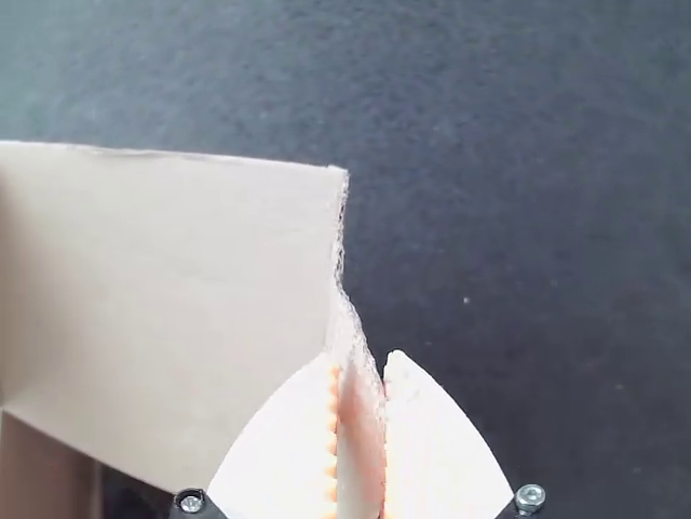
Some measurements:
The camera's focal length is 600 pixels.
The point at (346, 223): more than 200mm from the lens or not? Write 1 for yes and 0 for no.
1
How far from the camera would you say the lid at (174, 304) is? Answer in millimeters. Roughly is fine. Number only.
200
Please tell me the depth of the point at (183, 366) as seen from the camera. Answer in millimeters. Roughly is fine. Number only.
199
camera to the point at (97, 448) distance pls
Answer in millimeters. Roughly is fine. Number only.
208
